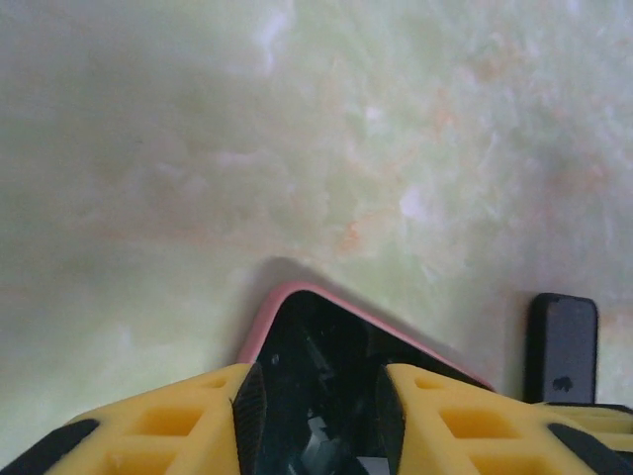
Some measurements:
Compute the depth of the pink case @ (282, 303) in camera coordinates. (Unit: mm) 135
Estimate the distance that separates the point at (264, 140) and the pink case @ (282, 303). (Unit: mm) 62
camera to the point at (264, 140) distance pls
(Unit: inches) 5.8
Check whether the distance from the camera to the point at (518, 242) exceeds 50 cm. no
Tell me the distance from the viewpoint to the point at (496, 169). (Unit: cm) 23.2
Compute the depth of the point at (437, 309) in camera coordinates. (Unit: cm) 19.7
